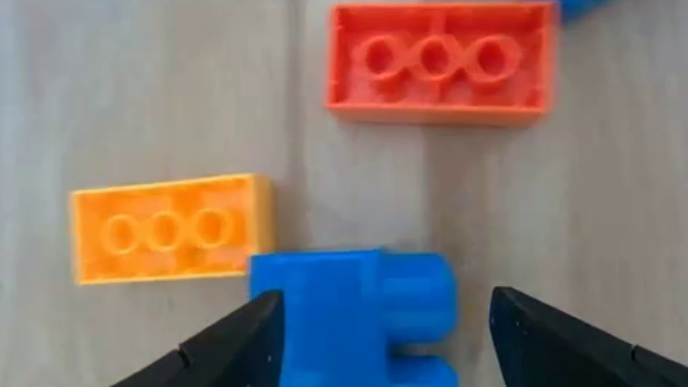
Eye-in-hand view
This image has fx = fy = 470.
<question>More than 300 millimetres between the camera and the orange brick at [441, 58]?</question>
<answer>No</answer>
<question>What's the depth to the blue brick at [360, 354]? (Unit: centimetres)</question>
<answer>Around 12.8 centimetres.</answer>
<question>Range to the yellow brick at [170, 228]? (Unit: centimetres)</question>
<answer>Approximately 15.3 centimetres.</answer>
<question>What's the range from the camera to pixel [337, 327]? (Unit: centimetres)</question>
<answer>Somewhere near 12.9 centimetres.</answer>
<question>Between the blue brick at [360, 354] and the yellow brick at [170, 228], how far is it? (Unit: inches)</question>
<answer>Just about 2.9 inches.</answer>
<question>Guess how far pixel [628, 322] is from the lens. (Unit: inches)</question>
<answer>Close to 5.7 inches.</answer>
